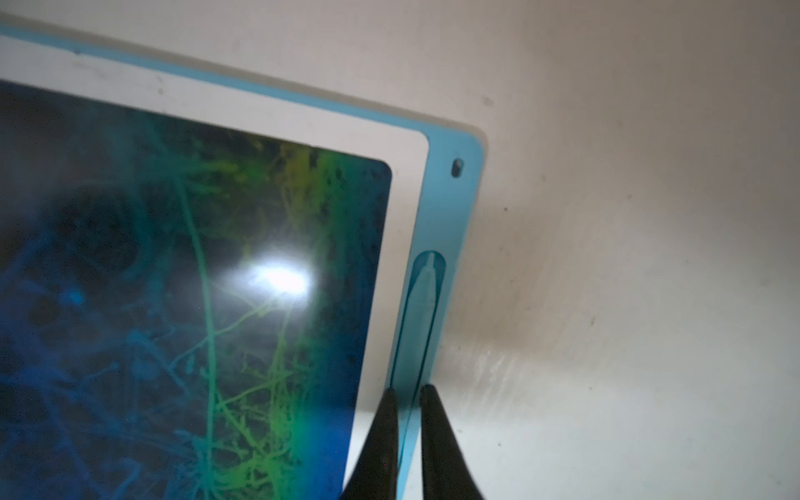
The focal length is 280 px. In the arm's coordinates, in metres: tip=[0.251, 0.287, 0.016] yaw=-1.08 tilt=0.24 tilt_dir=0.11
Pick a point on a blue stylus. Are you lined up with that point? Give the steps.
Blue stylus: at (422, 311)
Going straight down, the gripper lands at: (401, 385)
Offset right in the picture ≈ 0.007 m
Offset up in the picture ≈ 0.028 m
Picture right, in the arm's axes = (cos(yaw), sin(yaw)) = (cos(-1.08), sin(-1.08)) = (0.471, -0.882)
Picture up, in the arm's axes = (-sin(yaw), cos(yaw)) = (0.882, 0.471)
Move = offset right * picture right + offset up * picture up = 0.007 * (0.471, -0.882) + 0.028 * (0.882, 0.471) = (0.028, 0.007) m
Target = tip + move = (0.251, 0.287) + (0.028, 0.007) = (0.279, 0.294) m
Distance to move = sqrt(0.028^2 + 0.007^2) = 0.029 m
Lined up (within 0.02 m)? 0.029 >= 0.02, so no
